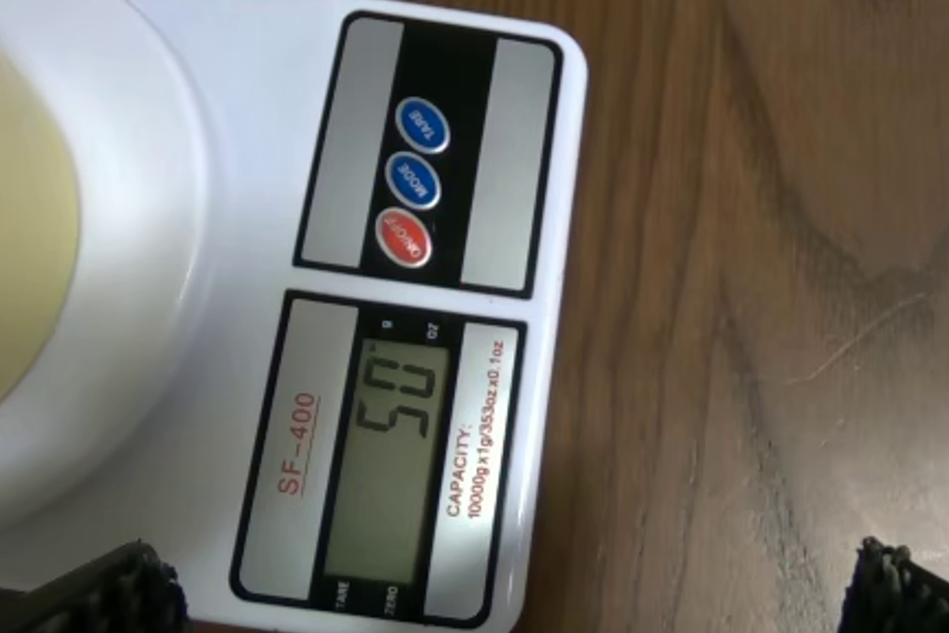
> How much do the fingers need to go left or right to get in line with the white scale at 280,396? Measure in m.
0.052 m left
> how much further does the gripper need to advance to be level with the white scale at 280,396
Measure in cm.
6.7 cm
